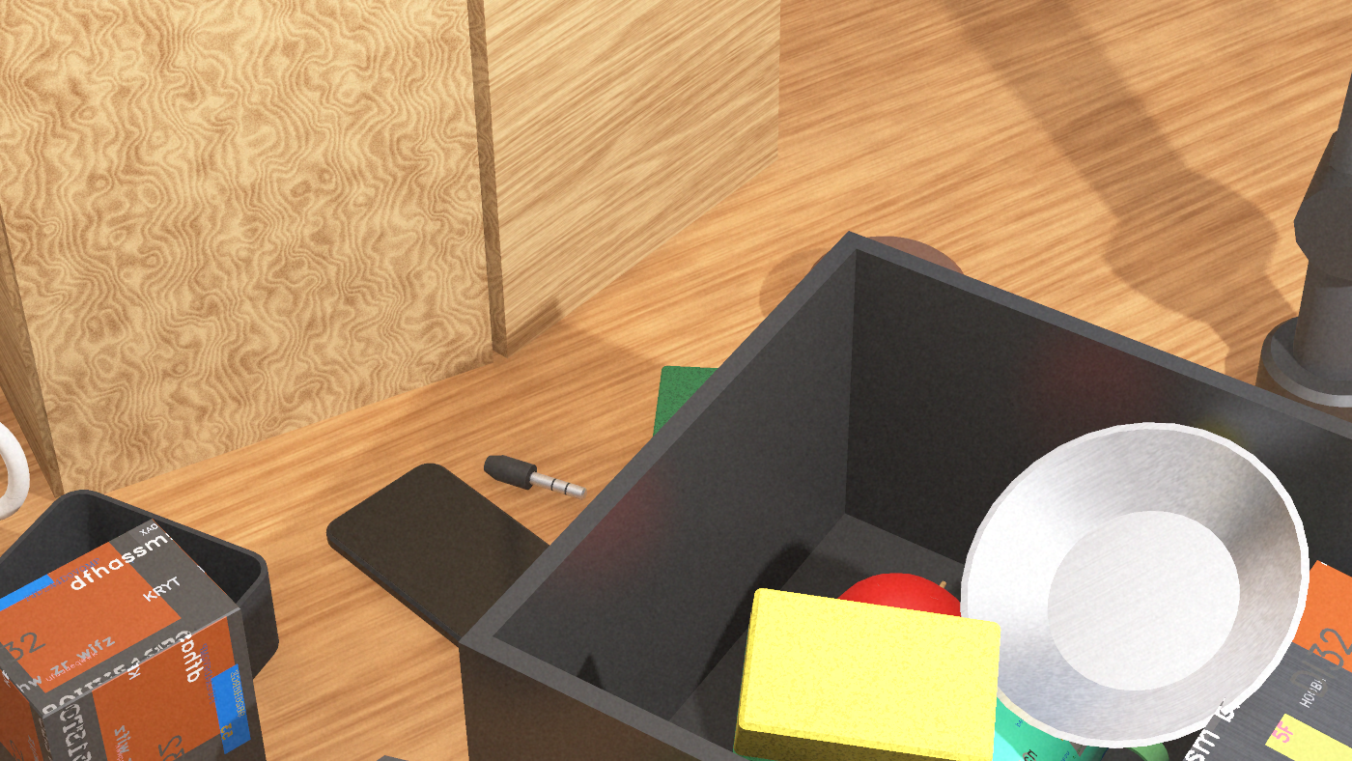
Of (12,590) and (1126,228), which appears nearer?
(12,590)

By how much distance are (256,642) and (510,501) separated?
159 millimetres

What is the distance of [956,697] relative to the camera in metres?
1.05

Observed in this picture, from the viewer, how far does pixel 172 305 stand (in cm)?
130.9

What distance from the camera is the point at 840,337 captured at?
125.3 cm

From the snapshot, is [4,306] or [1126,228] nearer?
[4,306]

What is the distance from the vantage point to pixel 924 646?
106.5 cm

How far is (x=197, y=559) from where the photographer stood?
1281 mm

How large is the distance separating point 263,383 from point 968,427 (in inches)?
14.13

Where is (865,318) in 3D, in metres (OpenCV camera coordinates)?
(0.087, -0.029, 1.253)

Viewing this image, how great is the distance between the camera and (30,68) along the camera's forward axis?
1.19 metres

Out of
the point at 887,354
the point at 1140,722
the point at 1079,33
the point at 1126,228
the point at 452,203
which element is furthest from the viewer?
the point at 1079,33

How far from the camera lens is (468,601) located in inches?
50.87

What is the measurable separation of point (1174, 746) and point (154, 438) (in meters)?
0.52

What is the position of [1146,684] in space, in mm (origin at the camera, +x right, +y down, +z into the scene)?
(187, 121, 1086)

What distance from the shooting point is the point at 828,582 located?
4.285 feet

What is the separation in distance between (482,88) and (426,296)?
0.401ft
